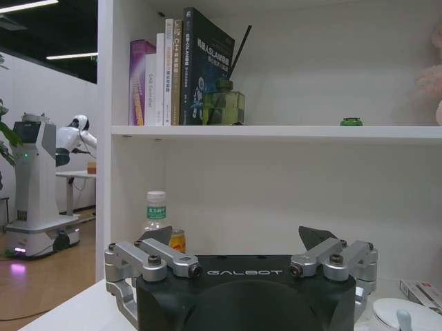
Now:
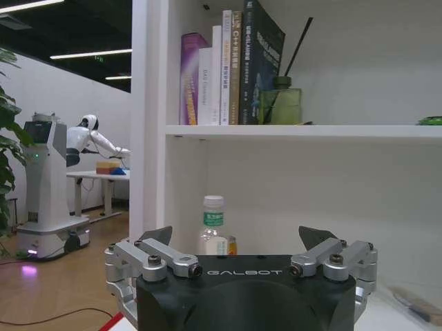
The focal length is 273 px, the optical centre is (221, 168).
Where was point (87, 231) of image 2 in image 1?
[77, 230]
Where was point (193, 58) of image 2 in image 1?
[141, 63]
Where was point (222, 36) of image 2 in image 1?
[164, 43]
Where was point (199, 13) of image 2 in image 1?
[154, 20]
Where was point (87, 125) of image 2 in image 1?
[77, 126]
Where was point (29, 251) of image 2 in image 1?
[16, 249]
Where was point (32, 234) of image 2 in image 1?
[21, 233]
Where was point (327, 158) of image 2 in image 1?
[273, 156]
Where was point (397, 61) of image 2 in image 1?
[335, 65]
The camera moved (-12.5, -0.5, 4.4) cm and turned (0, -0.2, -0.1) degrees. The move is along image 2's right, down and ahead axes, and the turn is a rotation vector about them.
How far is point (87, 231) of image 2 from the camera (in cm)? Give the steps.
Same point in image 1: (77, 230)
Lens distortion: small
With the camera's turn undone = (77, 230) rotated by (0, 0.2, 0.1) degrees = (78, 230)
Parallax in x = 78 − 87 = -9 px, too small to triangulate
Depth ≈ 291.3 cm
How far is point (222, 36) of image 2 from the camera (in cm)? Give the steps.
Same point in image 1: (164, 43)
Lens distortion: small
With the camera's turn undone = (164, 43) rotated by (0, 0.2, 0.1) degrees = (165, 43)
Parallax in x = 165 − 222 = -57 px
Pixels from centre = 165 − 221 = -56 px
Depth = (focal length × move right − pixels from centre × move ahead) / parallax = (273 × (-12.5) − (-56) × 4.4) / (-57) = (-3412.5 − (-246.4)) / (-57) = -3166.1 / (-57) = 55.5 cm
